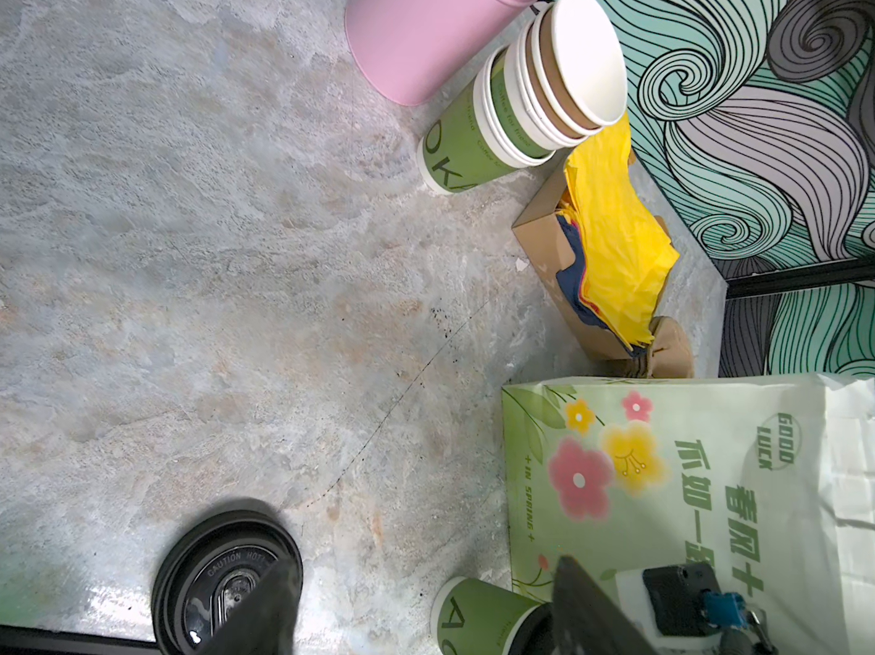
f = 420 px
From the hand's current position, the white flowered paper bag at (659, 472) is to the right.
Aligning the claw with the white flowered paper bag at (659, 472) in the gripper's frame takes 18 cm to the right and 14 cm down.
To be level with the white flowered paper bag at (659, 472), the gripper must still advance 17 cm.
